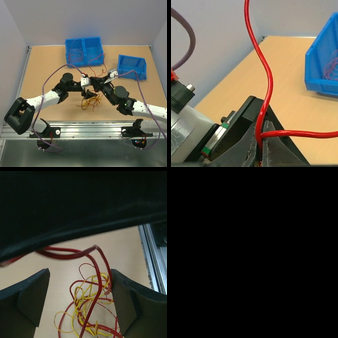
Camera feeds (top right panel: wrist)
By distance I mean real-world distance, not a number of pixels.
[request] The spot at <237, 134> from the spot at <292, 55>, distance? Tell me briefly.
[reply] roughly 586 mm
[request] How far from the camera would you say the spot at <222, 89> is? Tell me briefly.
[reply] 725 mm, roughly.
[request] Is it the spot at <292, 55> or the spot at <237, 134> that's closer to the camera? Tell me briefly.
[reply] The spot at <237, 134> is nearer the lens.
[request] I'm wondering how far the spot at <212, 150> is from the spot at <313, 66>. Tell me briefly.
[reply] About 410 mm.
